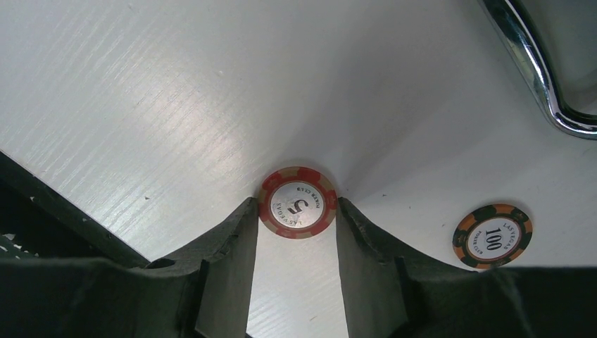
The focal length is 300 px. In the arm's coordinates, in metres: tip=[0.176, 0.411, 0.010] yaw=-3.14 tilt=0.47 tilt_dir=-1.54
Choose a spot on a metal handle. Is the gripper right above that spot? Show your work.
Metal handle: pixel (575, 122)
Where the gripper would land: (297, 203)
Error right in the picture ≈ 0.116 m
Error up in the picture ≈ 0.044 m
Picture right, in the arm's axes = (cos(yaw), sin(yaw)) = (cos(-3.14), sin(-3.14)) = (-1.000, -0.002)
Picture up, in the arm's axes = (-sin(yaw), cos(yaw)) = (0.002, -1.000)
Move = error right × picture right + error up × picture up = 0.116 × (-1.000, -0.002) + 0.044 × (0.002, -1.000) = (-0.116, -0.044) m
Goal = tip + move = (0.176, 0.411) + (-0.116, -0.044) = (0.060, 0.367) m
Length of the move = √((-0.116)² + (-0.044)²) = 0.124 m
Lined up (within 0.02 m)? 0.124 ≥ 0.02, so no
